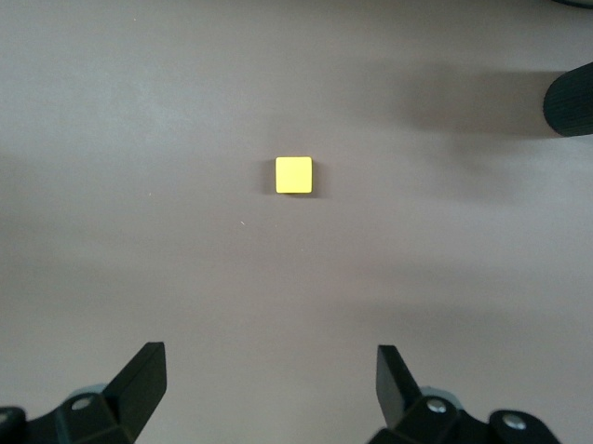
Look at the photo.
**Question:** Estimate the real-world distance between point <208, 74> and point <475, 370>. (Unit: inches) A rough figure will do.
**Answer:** Roughly 25 inches in a straight line.

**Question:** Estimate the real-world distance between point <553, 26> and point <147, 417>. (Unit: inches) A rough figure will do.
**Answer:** Roughly 27 inches in a straight line.

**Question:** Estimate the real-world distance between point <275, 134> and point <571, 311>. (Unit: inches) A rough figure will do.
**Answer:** Roughly 22 inches in a straight line.

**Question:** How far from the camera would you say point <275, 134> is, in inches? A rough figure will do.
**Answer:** Around 22 inches.

